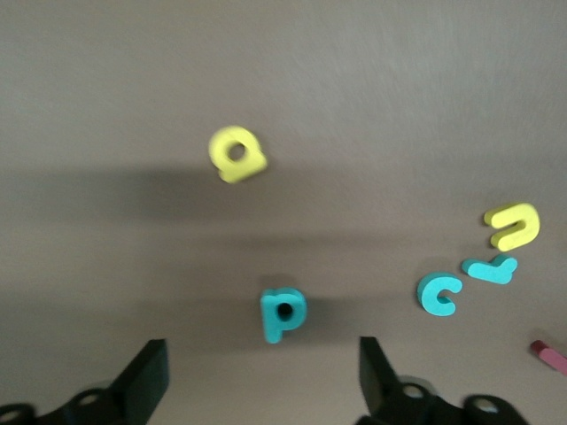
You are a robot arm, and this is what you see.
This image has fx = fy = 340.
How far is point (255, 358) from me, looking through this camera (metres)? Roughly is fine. 0.21 m.
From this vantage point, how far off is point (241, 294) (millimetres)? 202 mm.
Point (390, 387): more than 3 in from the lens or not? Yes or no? Yes.
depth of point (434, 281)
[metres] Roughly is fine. 0.19 m.
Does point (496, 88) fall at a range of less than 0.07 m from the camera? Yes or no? No.
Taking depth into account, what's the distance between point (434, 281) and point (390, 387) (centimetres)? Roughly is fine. 9 cm.
